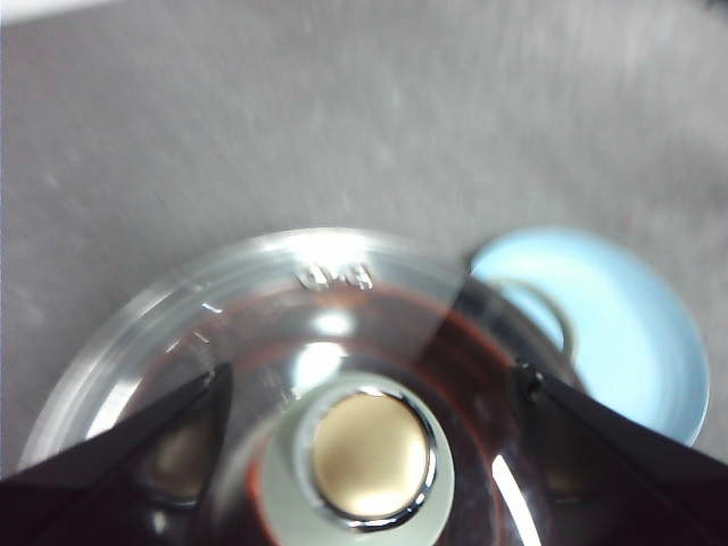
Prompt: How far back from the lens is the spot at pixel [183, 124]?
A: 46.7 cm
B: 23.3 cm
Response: A

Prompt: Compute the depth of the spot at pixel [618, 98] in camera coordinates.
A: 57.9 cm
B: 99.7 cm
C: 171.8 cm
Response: A

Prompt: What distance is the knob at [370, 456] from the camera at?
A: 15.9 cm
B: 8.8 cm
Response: A

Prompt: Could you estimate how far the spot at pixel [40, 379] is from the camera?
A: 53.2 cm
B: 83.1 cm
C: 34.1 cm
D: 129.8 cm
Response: C

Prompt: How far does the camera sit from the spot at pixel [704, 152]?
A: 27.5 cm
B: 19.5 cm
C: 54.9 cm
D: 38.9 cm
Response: C

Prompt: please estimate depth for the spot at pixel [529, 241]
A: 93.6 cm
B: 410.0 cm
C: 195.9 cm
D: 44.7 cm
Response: D

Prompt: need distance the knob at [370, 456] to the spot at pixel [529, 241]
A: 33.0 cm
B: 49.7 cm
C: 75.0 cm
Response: A

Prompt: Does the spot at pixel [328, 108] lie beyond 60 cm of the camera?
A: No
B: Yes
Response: A

